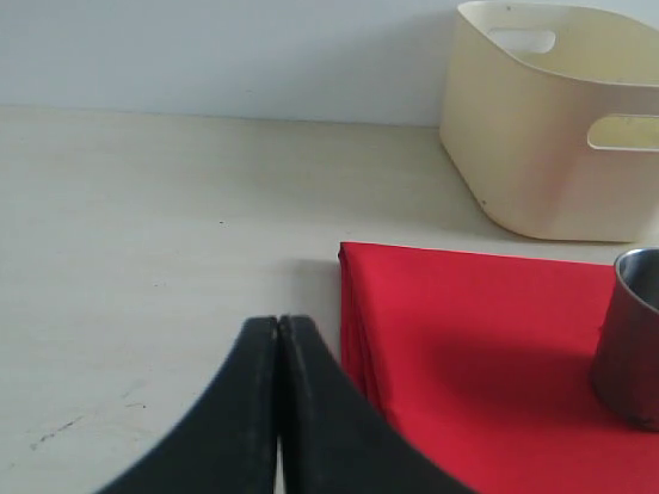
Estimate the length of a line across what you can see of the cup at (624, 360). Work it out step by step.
True size ≈ 8.6 cm
Edge pixels: (624, 254), (624, 418)
Size in pixels = 418 − 254 = 164 px
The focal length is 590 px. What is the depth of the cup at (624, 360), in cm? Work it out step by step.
Distance from the camera = focal length × true size ÷ size in pixels = 590 × 8.6 ÷ 164 = 30.9 cm
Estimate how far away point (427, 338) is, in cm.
35.4
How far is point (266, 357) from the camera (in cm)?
9.6
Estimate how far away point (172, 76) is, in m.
0.654
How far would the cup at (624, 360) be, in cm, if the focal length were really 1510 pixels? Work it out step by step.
Distance from the camera = focal length × true size ÷ size in pixels = 1510 × 8.6 ÷ 164 = 79.2 cm
